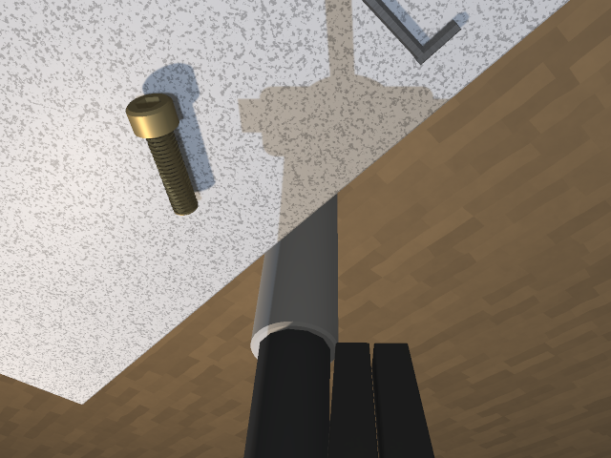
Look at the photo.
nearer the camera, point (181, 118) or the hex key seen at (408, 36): The hex key seen at (408, 36).
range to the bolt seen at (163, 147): 334mm.
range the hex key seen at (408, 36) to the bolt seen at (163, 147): 176mm.
